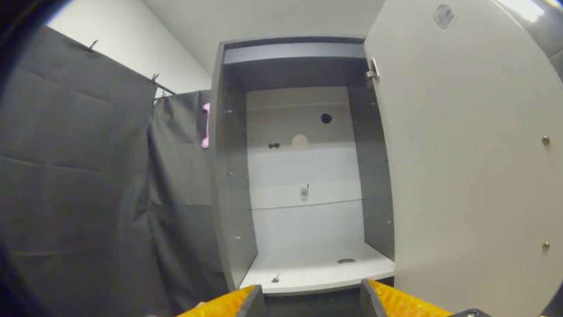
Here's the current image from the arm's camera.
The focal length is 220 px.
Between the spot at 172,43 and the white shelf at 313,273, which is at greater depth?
The spot at 172,43 is farther.
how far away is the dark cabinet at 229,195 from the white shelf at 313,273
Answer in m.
Just about 0.282 m.
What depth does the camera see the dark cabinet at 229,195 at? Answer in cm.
Around 45.9 cm.
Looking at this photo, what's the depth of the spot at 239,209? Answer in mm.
I'd estimate 519 mm.
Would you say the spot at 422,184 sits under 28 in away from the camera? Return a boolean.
true
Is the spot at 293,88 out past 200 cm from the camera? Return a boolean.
false
